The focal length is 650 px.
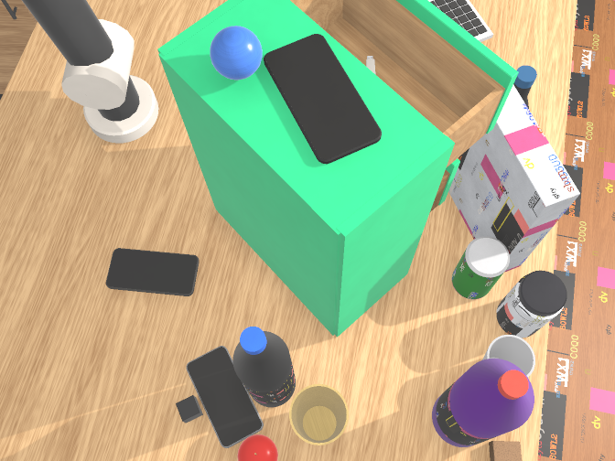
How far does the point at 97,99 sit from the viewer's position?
3.597ft

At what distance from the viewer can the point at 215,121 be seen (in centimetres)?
75.0

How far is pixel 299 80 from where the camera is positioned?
72.6 cm

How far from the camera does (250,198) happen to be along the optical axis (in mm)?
876

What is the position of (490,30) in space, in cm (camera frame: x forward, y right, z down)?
(127.5, 35.7, -38.9)

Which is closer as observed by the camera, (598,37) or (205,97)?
(205,97)

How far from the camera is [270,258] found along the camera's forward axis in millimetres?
1048

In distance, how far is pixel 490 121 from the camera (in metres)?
0.831

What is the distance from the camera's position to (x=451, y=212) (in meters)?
1.142

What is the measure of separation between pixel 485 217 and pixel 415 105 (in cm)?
25.5

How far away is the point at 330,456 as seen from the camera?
99.1 centimetres

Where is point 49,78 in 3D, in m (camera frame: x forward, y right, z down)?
(1.273, -0.504, -0.298)

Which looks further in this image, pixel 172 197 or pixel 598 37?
pixel 598 37

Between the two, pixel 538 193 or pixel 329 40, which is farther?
pixel 538 193

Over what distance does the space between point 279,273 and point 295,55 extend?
42.7 centimetres

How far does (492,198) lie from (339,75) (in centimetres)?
37.5

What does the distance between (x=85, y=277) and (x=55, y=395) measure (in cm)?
19.9
